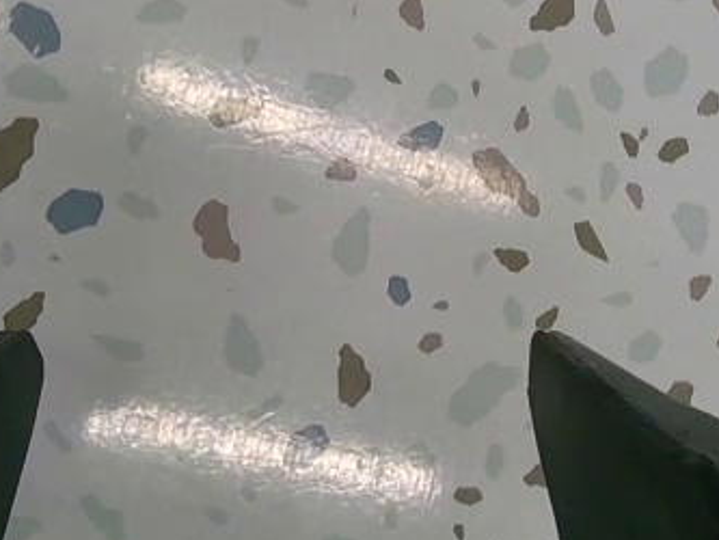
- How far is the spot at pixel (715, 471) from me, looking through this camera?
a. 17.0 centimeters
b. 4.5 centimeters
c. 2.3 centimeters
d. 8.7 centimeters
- d
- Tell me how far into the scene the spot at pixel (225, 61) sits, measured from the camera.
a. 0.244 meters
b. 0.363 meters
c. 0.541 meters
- a
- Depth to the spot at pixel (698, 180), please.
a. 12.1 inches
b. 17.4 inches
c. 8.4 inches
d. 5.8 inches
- a
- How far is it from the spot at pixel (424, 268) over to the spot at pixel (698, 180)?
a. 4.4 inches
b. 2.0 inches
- a
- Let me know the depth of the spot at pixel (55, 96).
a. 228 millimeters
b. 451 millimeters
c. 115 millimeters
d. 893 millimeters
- a
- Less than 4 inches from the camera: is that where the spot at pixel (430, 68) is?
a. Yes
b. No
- b
